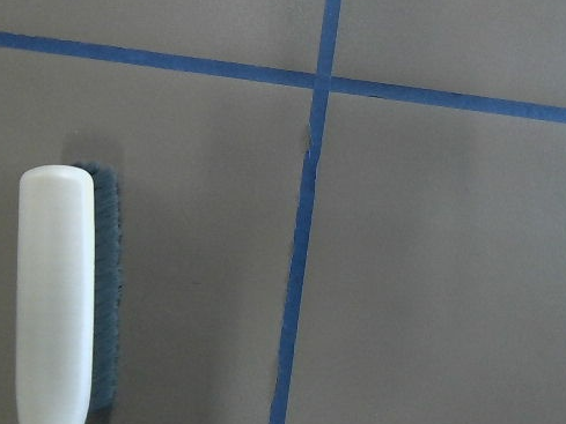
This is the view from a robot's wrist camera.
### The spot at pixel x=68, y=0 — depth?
About 34.6 centimetres from the camera.

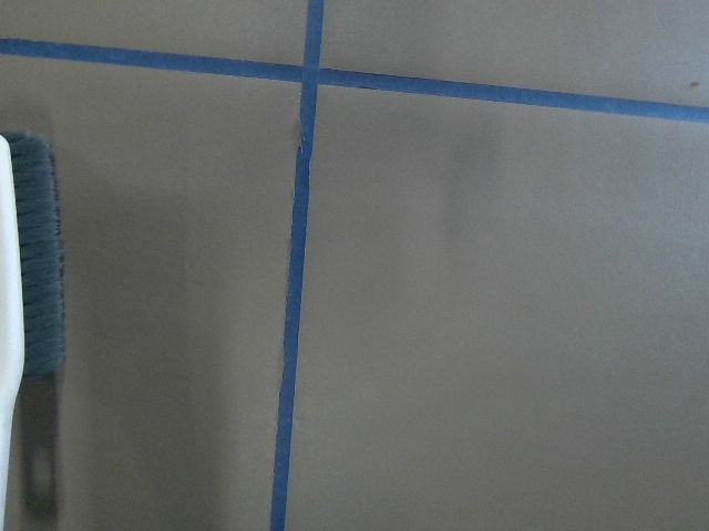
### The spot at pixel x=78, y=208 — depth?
About 32.3 centimetres from the camera.

